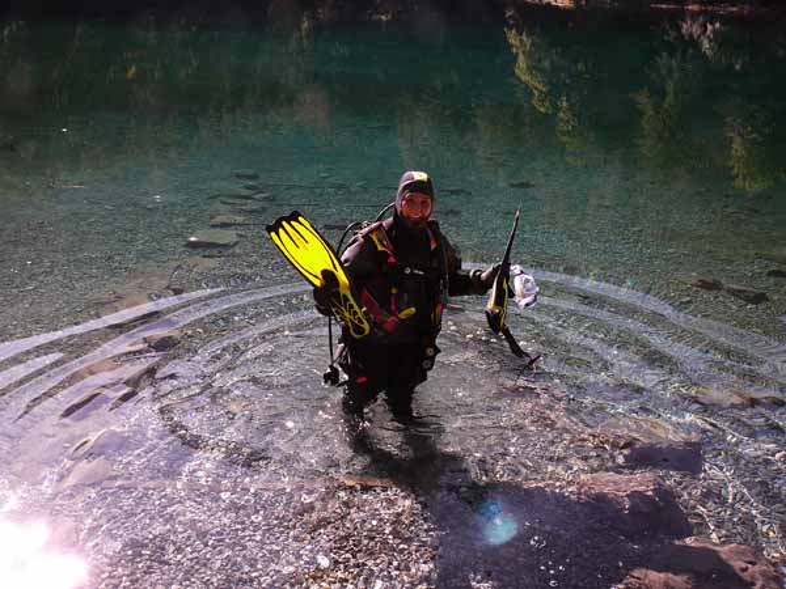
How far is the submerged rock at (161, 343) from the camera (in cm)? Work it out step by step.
Edges: (144, 342), (180, 336)
Actual size ≈ 36.7 cm
Size in pixels = √((180 - 144)² + (342 - 336)²) = 36 px
Focal length ≈ 770 px
Distance = focal length · actual size / size in pixels = 770 · 36.7 / 36 = 785.0 cm
